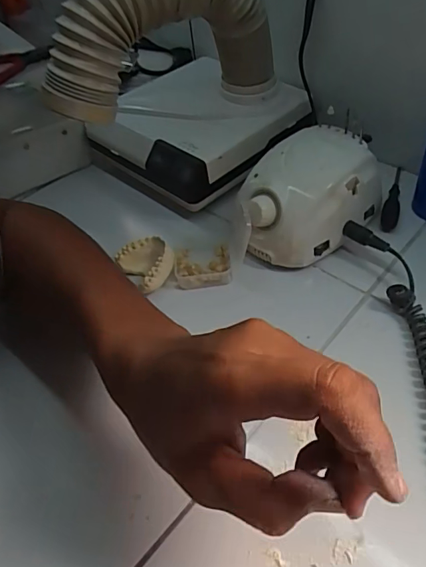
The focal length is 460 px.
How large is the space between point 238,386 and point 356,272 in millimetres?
280

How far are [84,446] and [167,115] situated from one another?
0.349m

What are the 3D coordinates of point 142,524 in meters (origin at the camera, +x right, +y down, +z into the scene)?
(-0.045, 0.156, 0.312)

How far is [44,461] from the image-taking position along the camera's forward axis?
356 millimetres

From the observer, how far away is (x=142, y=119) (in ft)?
1.687

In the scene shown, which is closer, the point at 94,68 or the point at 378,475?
the point at 378,475

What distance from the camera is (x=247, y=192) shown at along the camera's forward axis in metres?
0.422

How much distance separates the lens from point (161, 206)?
0.522 meters

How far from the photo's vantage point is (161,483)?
1.068 ft

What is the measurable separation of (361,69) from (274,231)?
339 mm

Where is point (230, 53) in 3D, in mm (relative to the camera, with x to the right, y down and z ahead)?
(18, -231, 451)

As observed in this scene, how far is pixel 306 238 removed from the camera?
414 mm

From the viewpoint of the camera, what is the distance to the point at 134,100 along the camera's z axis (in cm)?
53.7

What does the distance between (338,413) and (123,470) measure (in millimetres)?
216

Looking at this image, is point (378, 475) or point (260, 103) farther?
point (260, 103)

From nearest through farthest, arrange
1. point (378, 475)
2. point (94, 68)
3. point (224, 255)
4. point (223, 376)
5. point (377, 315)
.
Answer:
point (378, 475) → point (223, 376) → point (94, 68) → point (377, 315) → point (224, 255)

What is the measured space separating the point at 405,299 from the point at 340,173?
12.8cm

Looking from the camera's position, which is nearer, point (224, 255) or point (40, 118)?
point (224, 255)

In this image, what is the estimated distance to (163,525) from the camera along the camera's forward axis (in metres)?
0.310

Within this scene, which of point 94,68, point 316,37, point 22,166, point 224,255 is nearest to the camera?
point 94,68

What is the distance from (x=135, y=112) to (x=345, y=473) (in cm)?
45.0

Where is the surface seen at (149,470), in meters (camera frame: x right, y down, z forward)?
(-0.043, 0.129, 0.331)

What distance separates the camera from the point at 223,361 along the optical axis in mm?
196
